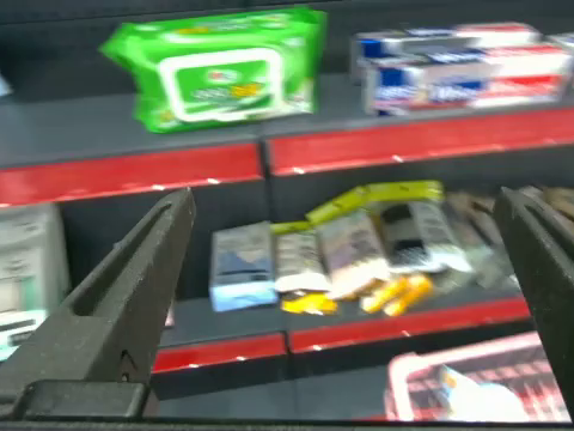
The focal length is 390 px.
Prompt: Can you tell how far the spot at pixel (312, 123) is from the camera, in cm? A rough figure will do.
Response: ~44 cm.

Prompt: Which is farther away in this picture, the spot at pixel (356, 225) or the spot at pixel (183, 145)?
Response: The spot at pixel (356, 225).

Prompt: Tell me which of the spot at pixel (134, 169) and the spot at pixel (315, 272) sits nearer to the lens.
Response: The spot at pixel (134, 169).

Prompt: What's the distance from my viewpoint to the spot at pixel (65, 211), in cm? A rough figure will do.
Response: ~85 cm.

Prompt: Estimate how far the spot at pixel (183, 145) lies from the spot at pixel (356, 225) in the physical scene. Use cm. A rough figure will do.
Response: ~47 cm.

Prompt: please estimate depth for the spot at pixel (378, 171)
Use cm. A rough figure will do.
Response: ~83 cm.

